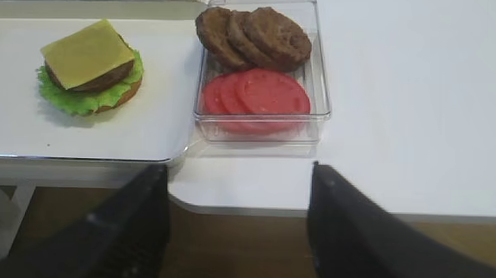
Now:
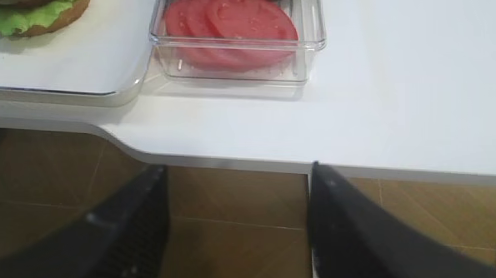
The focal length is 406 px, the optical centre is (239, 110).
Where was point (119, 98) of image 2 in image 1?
[172, 162]
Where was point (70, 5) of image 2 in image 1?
[129, 87]
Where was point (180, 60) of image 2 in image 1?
[216, 127]
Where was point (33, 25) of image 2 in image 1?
[102, 105]
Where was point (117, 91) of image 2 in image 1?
[171, 158]
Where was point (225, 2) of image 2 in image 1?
[250, 79]
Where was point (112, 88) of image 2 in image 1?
[167, 156]
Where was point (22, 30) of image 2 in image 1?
[94, 110]
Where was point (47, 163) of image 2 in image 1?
[87, 203]
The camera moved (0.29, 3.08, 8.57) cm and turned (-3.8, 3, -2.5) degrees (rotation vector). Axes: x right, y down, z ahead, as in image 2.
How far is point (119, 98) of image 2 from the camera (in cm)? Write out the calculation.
In image 1: (172, 162)
Lens distortion: small
Corrected for the turn = (172, 162) rotated by (3.8, -3, 2.5) degrees = (149, 132)
Parallax in y = 132 - 98 = 34 px
Pixels from centre = 132 - 110 = 22 px
Depth = (focal length * move down - pixels from centre * move ahead) / parallax = (406 * 3.08 - 22 * 8.57) / 34 = (1250.48 - 188.54) / 34 = 1061.94 / 34 = 31.2 cm
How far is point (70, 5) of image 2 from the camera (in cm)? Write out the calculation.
In image 1: (129, 87)
Lens distortion: small
Corrected for the turn = (129, 87) rotated by (3.8, -3, 2.5) degrees = (107, 54)
Parallax in y = 54 - 5 = 49 px
Pixels from centre = 54 - 110 = -56 px
Depth = (focal length * move down - pixels from centre * move ahead) / parallax = (406 * 3.08 - (-56) * 8.57) / 49 = (1250.48 - (-479.92)) / 49 = 1730.4 / 49 = 35.3 cm
